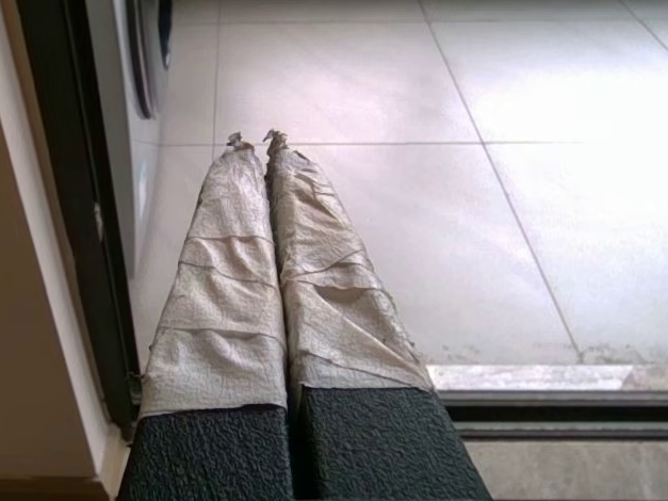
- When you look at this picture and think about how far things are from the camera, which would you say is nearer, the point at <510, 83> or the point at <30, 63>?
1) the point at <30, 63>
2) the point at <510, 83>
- 1
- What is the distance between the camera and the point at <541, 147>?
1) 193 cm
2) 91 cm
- 1
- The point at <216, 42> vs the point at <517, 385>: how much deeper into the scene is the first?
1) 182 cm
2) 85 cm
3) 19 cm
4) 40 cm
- 2
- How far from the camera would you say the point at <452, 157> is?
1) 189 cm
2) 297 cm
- 1
